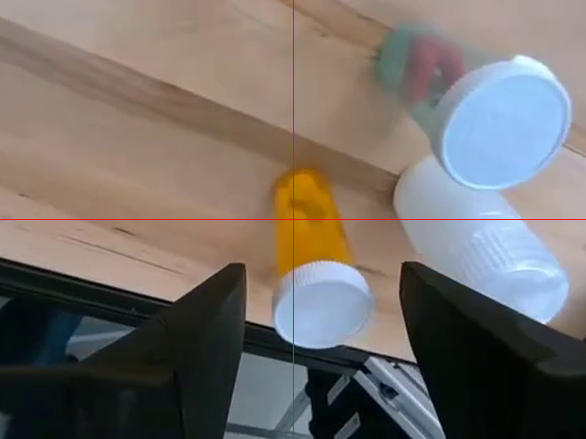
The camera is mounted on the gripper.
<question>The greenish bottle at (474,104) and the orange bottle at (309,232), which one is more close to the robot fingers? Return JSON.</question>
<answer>{"value": "orange bottle"}</answer>
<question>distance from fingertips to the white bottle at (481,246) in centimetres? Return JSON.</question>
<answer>{"value_cm": 4.5}</answer>
